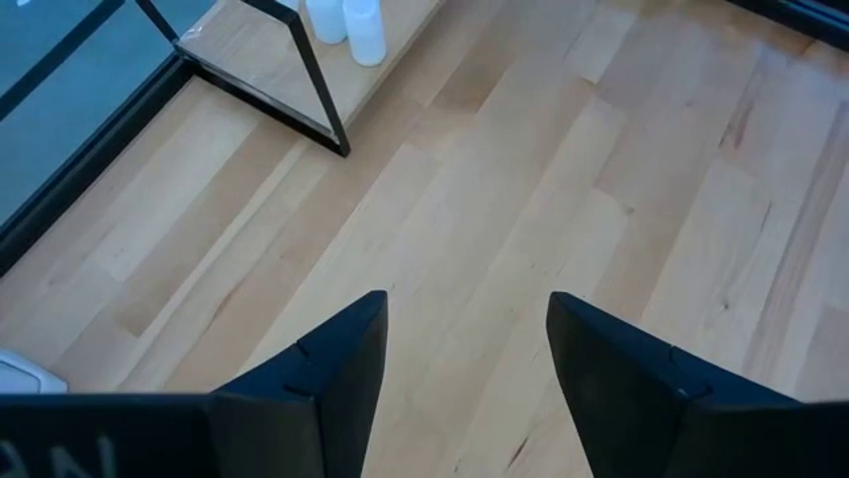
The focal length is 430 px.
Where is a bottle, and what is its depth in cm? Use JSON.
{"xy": [369, 59], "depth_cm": 40.9}
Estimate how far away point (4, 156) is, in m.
1.374
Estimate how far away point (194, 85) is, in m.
0.463
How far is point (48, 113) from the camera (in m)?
1.458
